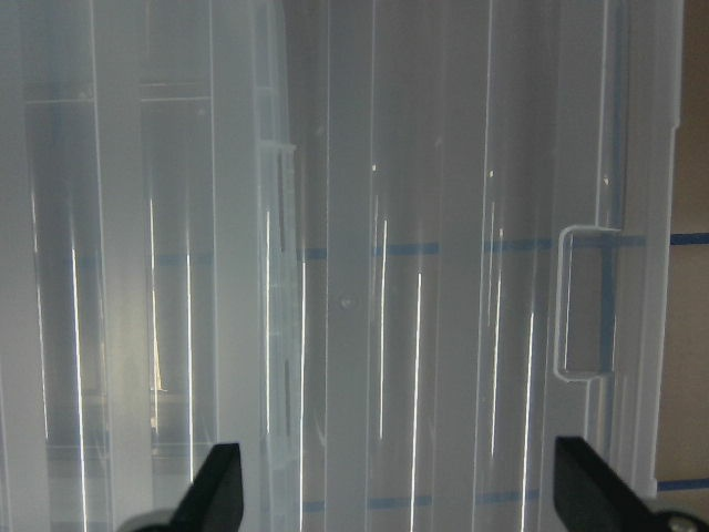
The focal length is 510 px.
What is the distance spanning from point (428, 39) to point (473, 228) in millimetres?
168

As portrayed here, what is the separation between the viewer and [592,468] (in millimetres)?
127

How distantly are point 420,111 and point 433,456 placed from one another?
317 millimetres

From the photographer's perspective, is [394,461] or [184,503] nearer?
[184,503]

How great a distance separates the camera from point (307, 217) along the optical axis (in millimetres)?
454

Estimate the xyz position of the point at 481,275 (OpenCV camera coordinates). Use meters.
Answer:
(0.114, 0.007, 0.467)

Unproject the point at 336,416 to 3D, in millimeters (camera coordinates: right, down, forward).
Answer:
(-18, 138, 477)

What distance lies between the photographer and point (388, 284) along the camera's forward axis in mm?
464

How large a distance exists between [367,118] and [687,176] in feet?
0.964

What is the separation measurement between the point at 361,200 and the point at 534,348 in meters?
0.211

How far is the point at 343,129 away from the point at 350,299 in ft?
0.493

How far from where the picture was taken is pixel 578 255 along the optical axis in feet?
1.536

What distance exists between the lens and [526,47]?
1.456 feet

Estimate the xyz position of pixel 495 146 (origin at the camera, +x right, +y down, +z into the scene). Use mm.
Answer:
(123, -106, 453)

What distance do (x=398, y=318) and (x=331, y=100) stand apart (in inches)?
7.91

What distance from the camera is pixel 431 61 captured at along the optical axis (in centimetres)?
44.2

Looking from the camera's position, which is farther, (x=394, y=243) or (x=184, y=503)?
(x=394, y=243)

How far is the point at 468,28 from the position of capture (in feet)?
1.444

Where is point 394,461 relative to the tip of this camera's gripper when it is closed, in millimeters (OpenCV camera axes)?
(25, 125, 325)

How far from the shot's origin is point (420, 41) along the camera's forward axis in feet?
1.443

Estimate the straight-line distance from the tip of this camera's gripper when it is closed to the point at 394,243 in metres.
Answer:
0.310

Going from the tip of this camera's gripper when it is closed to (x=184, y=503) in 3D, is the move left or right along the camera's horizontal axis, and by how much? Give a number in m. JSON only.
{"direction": "left", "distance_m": 0.051}

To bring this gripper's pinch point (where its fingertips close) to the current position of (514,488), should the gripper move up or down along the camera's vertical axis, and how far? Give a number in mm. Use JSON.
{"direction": "down", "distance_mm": 154}

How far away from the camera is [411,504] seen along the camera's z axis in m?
0.491
